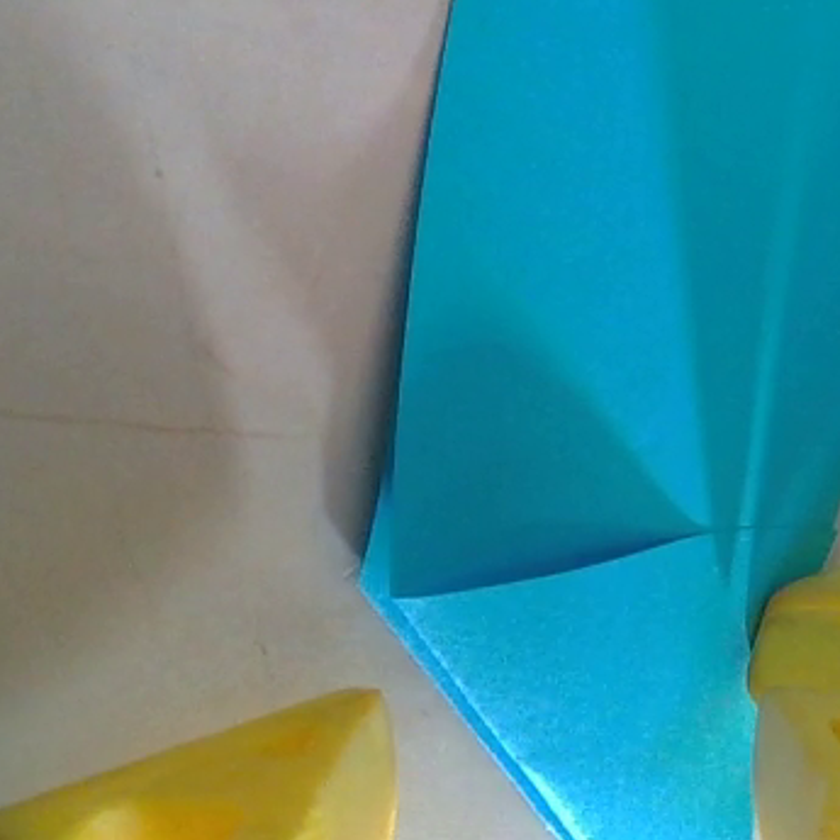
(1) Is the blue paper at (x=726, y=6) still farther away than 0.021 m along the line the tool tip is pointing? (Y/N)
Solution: Y
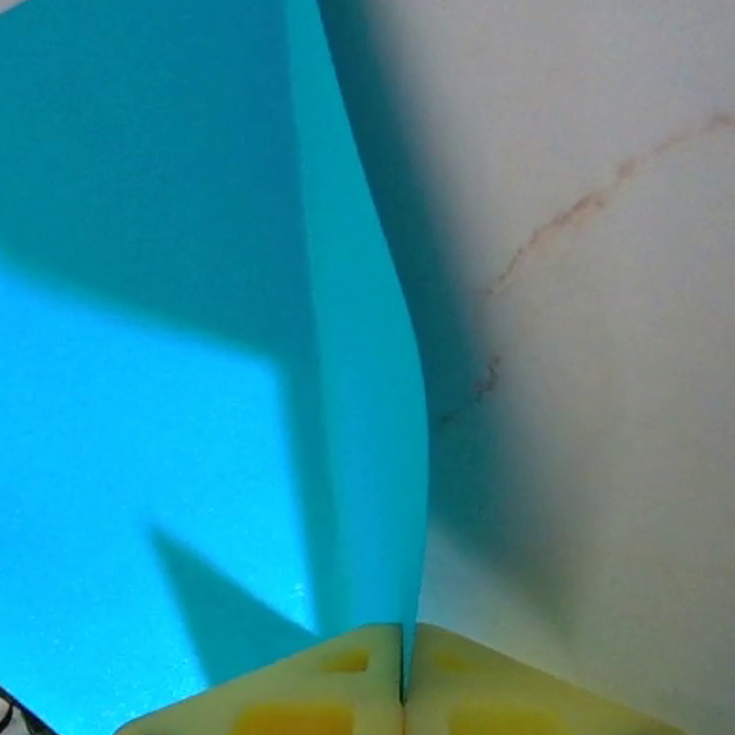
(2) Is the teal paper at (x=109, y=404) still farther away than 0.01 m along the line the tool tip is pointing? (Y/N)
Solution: Y
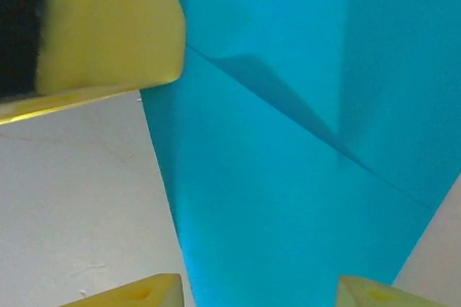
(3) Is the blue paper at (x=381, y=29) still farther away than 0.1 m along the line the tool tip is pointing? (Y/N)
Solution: N
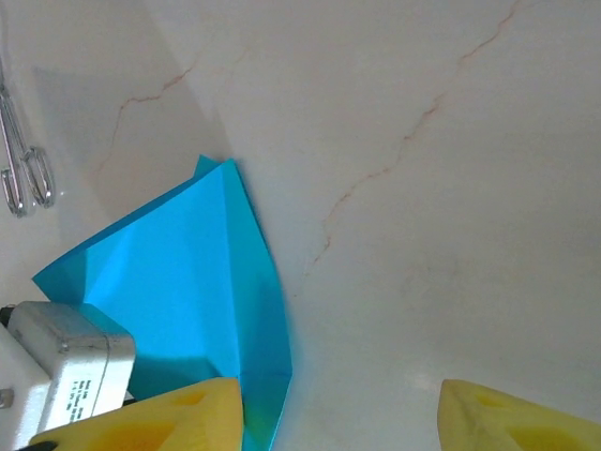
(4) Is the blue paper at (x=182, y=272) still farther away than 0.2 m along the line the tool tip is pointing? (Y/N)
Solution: N
